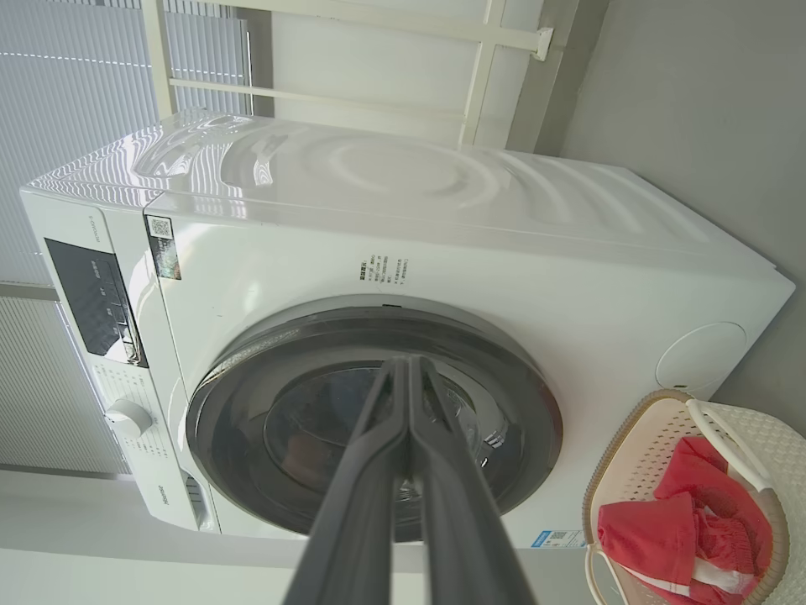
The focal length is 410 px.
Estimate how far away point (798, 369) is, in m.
0.456
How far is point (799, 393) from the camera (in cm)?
45.2
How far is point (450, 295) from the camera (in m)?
0.418
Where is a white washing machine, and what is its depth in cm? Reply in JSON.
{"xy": [278, 250], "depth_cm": 40.5}
